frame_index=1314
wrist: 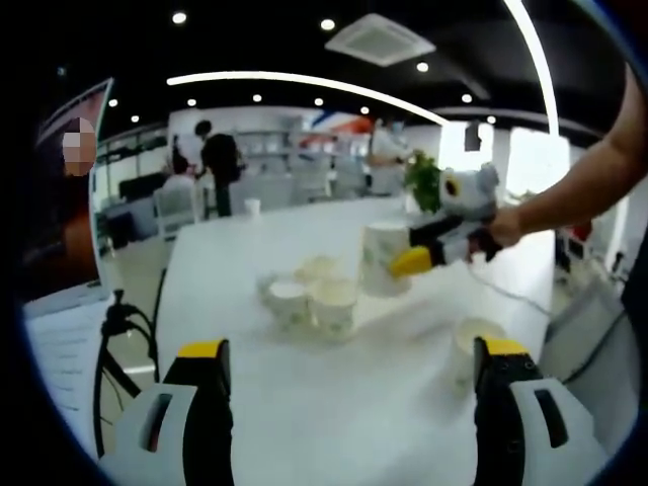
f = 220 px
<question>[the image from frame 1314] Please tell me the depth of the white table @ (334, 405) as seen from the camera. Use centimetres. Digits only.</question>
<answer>21</answer>
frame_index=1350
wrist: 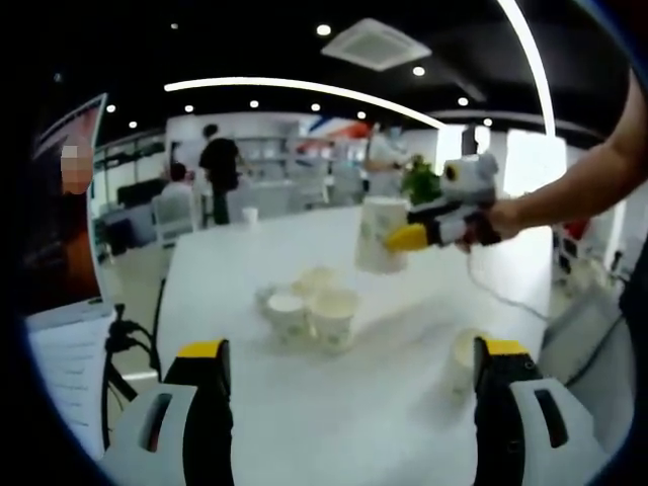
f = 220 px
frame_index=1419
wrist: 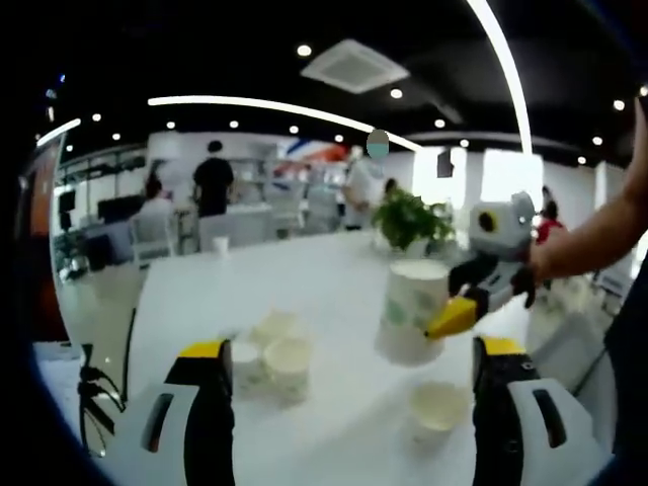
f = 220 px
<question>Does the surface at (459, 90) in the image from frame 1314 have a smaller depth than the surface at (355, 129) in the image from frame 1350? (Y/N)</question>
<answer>Y</answer>
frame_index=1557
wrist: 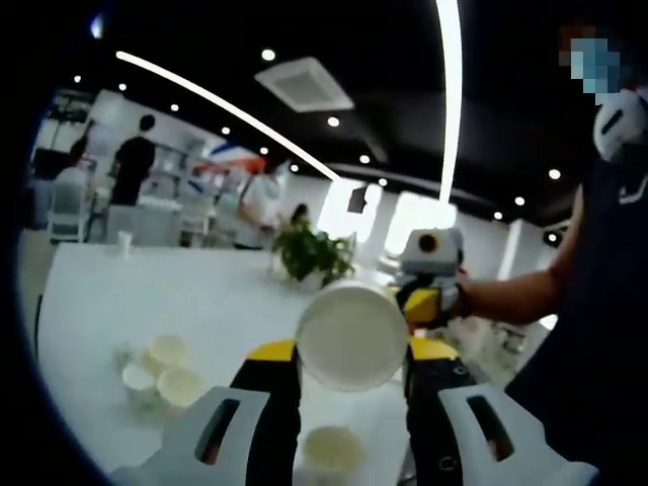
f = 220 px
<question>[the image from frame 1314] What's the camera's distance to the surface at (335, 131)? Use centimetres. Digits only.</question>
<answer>518</answer>
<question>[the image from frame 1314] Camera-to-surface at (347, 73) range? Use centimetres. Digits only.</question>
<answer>312</answer>
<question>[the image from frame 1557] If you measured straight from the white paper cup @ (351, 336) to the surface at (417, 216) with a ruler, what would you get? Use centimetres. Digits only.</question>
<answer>567</answer>
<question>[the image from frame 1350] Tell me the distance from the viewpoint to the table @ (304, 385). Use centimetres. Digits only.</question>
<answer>25</answer>
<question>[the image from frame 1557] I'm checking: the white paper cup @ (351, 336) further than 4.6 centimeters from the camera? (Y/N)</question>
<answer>Y</answer>
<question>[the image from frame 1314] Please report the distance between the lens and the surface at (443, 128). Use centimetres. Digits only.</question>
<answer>498</answer>
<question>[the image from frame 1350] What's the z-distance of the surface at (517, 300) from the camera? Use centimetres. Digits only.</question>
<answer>41</answer>
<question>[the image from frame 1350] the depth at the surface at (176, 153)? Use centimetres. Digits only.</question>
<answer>238</answer>
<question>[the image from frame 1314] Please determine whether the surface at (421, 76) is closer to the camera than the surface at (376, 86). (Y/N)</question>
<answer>Y</answer>
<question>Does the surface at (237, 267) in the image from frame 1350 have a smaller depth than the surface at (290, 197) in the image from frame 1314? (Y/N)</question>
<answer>Y</answer>
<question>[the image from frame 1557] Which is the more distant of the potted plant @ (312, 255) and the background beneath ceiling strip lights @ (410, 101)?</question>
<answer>background beneath ceiling strip lights</answer>
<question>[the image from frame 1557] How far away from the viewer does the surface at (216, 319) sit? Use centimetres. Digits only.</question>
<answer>48</answer>
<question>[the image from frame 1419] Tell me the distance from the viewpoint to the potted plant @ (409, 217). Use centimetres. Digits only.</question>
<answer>83</answer>
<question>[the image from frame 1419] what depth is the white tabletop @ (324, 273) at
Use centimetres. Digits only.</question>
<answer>77</answer>
